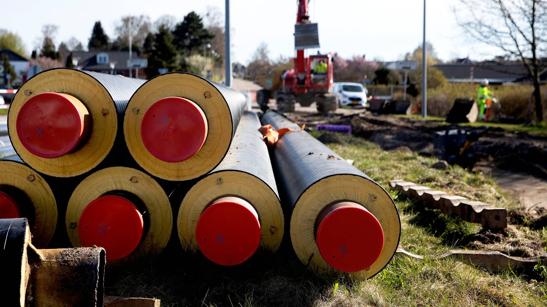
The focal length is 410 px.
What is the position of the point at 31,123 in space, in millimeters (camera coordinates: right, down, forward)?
(-1681, -211, 2832)

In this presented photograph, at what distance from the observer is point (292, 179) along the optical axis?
3629 millimetres

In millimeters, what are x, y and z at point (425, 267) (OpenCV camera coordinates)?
(1238, 932, 3324)

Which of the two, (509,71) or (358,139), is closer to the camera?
(358,139)

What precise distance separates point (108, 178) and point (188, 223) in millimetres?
710

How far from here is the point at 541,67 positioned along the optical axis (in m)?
16.2

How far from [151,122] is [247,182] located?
2.72 ft

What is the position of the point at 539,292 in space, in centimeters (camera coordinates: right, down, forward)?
(209, 109, 321)

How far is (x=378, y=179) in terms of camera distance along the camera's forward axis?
6367 mm

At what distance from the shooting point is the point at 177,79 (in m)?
3.13

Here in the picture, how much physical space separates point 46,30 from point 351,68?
5747 centimetres

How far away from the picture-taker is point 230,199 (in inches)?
118

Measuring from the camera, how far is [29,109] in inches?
111

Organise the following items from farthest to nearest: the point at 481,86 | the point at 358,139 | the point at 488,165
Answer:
the point at 481,86 > the point at 358,139 > the point at 488,165

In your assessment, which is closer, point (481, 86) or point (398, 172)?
point (398, 172)

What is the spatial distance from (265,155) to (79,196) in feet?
6.04

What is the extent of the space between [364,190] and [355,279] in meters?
0.68

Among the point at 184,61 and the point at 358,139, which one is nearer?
the point at 358,139

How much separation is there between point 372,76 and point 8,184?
57.5m

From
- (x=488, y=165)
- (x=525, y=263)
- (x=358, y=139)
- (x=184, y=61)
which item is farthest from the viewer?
(x=184, y=61)

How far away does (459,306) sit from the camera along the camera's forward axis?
2.84 meters

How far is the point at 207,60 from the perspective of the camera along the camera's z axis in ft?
222

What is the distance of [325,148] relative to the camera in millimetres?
4496
